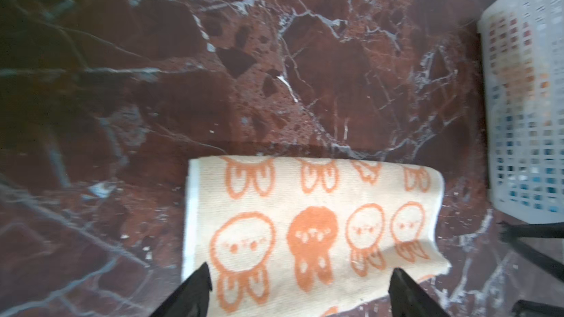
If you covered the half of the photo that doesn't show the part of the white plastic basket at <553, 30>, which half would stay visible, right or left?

Right

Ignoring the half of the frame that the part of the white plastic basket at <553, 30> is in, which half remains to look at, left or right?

Left

